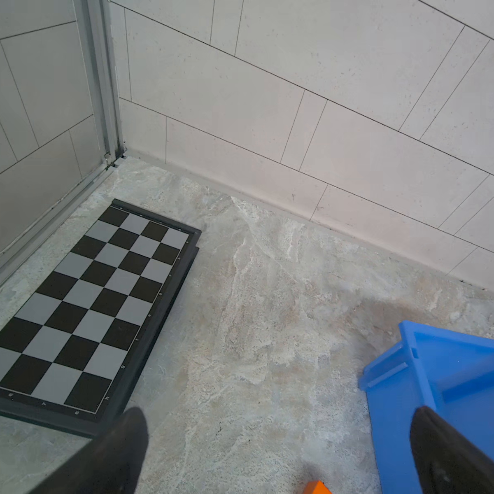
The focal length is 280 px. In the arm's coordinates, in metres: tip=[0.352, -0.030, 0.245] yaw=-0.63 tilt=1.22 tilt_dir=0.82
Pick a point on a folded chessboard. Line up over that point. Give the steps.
Folded chessboard: pixel (89, 299)
Where the gripper would land: (206, 477)
Offset right in the picture ~ -0.147 m
Offset up in the picture ~ 0.132 m
Picture right, in the arm's axes = (cos(yaw), sin(yaw)) = (cos(-0.63), sin(-0.63)) = (0.808, -0.589)
Picture up, in the arm's axes = (-sin(yaw), cos(yaw)) = (0.589, 0.808)
Move = offset right * picture right + offset up * picture up = -0.147 * (0.808, -0.589) + 0.132 * (0.589, 0.808) = (-0.041, 0.193) m
New position = tip + move = (0.352, -0.030) + (-0.041, 0.193) = (0.311, 0.163) m
Length of the move = sqrt((-0.041)**2 + 0.193**2) = 0.197 m
Lined up before moving (within 0.02 m)? 0.197 >= 0.02, so no
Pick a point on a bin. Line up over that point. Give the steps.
Bin: pixel (465, 385)
Where the gripper would land: (206, 477)
Offset right in the picture ~ 0.322 m
Offset up in the picture ~ 0.097 m
Picture right, in the arm's axes = (cos(yaw), sin(yaw)) = (cos(-0.63), sin(-0.63)) = (0.808, -0.589)
Picture up, in the arm's axes = (-sin(yaw), cos(yaw)) = (0.589, 0.808)
Move = offset right * picture right + offset up * picture up = 0.322 * (0.808, -0.589) + 0.097 * (0.589, 0.808) = (0.317, -0.111) m
New position = tip + move = (0.352, -0.030) + (0.317, -0.111) = (0.669, -0.141) m
Length of the move = sqrt(0.317**2 + (-0.111)**2) = 0.336 m
Lined up before moving (within 0.02 m)? 0.336 >= 0.02, so no
